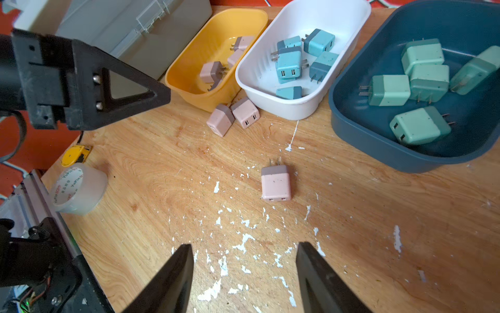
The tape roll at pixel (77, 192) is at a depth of 34.2 cm.
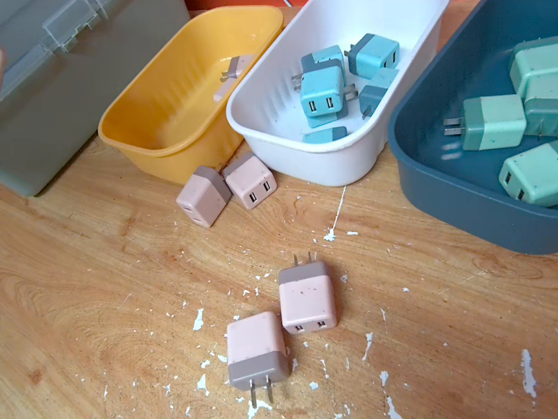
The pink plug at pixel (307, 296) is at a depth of 25.3 cm.
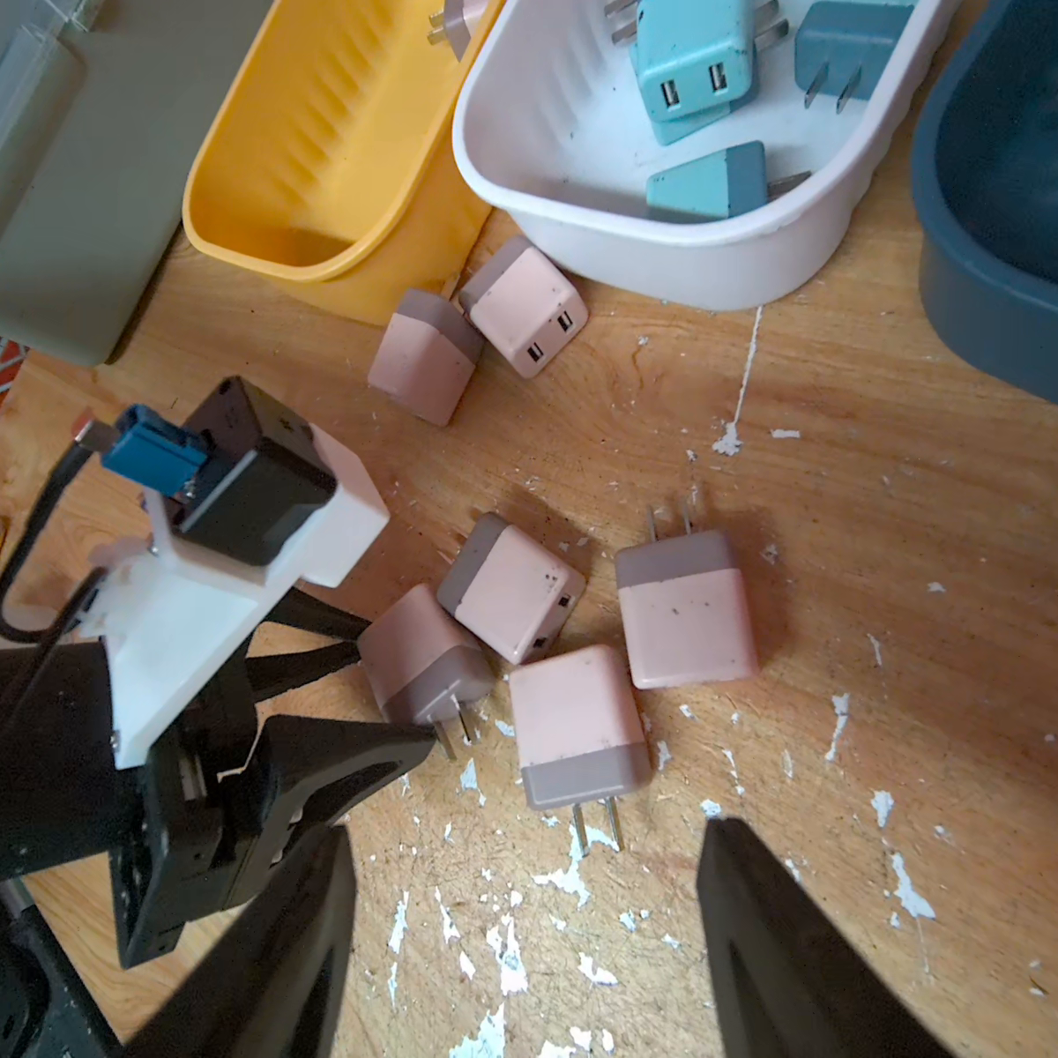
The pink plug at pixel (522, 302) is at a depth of 26.0 cm.
